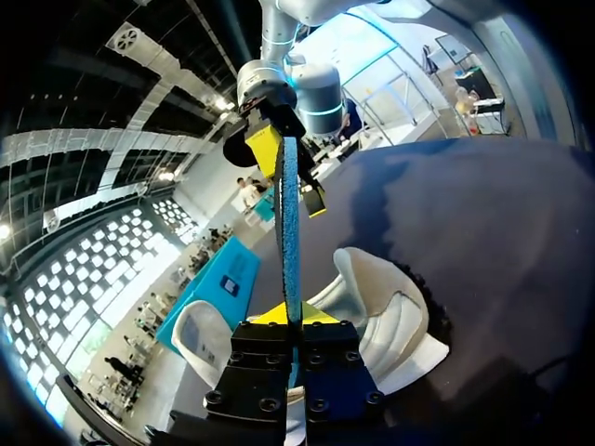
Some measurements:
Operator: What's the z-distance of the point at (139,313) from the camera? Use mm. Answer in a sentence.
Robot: Looking through the camera, the point at (139,313) is about 4845 millimeters away.
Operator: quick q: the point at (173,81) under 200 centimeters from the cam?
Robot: no
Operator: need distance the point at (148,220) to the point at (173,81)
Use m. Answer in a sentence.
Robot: The point at (148,220) and the point at (173,81) are 5.997 meters apart.
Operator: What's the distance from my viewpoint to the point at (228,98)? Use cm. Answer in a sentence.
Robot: The estimated depth of the point at (228,98) from the camera is 638.0 centimeters.
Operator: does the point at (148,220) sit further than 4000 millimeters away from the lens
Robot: yes
